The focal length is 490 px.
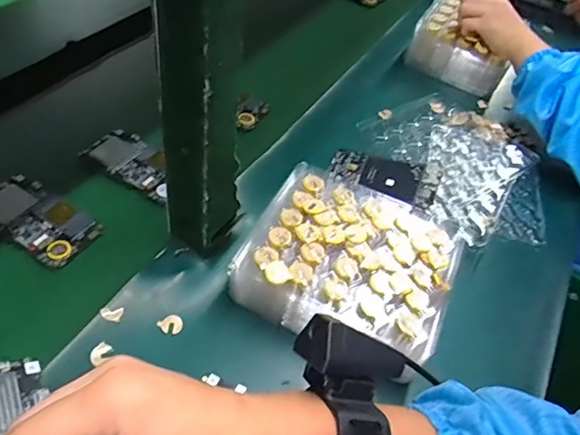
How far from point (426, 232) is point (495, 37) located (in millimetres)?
386

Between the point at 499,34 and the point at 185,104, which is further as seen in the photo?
the point at 499,34

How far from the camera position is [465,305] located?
1.667ft

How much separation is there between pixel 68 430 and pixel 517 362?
0.394 m

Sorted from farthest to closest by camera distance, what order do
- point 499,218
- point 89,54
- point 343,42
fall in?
1. point 343,42
2. point 89,54
3. point 499,218

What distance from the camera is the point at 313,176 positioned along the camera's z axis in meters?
0.481

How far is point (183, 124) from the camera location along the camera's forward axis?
35.7 centimetres

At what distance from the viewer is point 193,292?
1.464 feet

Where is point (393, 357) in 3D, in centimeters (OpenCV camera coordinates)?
(6.6, 8.9, 31.4)

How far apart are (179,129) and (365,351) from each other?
203mm

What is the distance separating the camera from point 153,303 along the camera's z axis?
1.409 feet

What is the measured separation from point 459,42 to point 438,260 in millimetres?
432

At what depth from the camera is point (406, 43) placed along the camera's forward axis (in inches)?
30.29

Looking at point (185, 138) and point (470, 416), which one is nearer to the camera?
point (470, 416)

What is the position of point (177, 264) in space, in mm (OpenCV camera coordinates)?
(-104, 43, 456)

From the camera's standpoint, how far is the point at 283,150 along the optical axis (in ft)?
1.928

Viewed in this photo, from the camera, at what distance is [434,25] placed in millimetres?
732

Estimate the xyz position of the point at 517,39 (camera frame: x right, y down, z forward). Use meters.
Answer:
(0.311, -0.242, 0.675)

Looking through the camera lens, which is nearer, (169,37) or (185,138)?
(169,37)

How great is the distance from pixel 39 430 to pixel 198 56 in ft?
0.730

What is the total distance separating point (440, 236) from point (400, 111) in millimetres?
262

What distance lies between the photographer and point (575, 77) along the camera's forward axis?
1.952 ft

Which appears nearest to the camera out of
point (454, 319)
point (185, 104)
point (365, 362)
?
point (365, 362)
